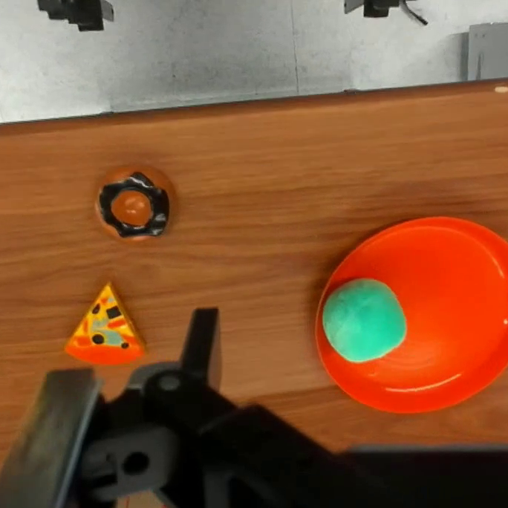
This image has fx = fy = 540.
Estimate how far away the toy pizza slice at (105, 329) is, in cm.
45.4
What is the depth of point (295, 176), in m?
0.435
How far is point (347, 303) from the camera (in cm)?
43.3
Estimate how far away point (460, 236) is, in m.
0.466
